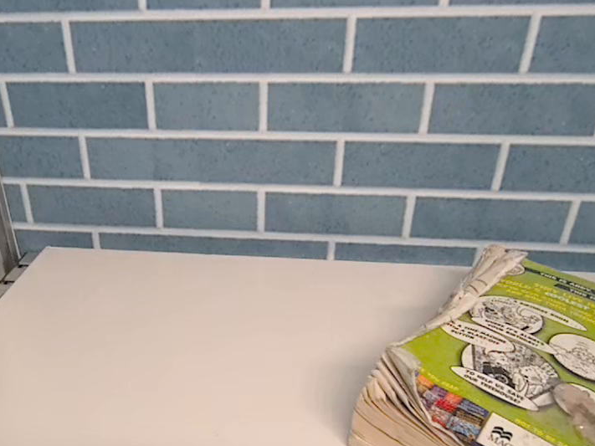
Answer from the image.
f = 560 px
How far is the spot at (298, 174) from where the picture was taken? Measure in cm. 47
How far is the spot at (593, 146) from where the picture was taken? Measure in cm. 47
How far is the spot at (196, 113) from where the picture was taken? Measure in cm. 46
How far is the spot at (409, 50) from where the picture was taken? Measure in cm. 44
